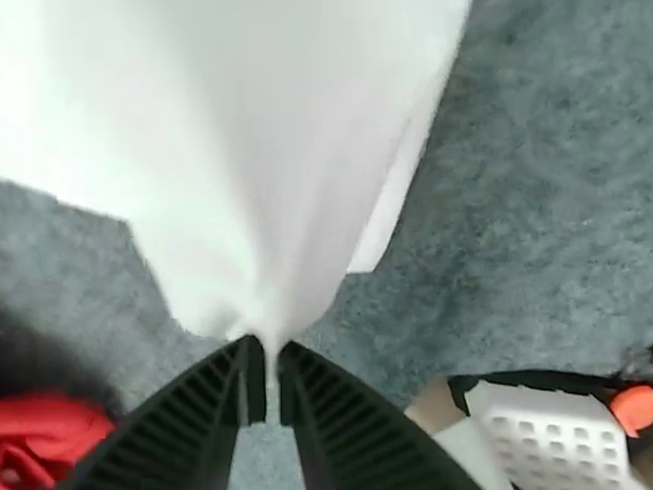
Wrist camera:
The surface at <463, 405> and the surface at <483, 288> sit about 51 mm from each other.
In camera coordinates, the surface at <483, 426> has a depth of 212 mm.
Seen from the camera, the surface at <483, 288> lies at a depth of 204 mm.
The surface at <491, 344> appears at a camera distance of 214 mm.
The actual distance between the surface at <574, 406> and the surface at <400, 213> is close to 103 mm.
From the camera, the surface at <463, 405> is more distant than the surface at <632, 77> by 46 mm.
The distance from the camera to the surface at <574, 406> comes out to 217 mm.
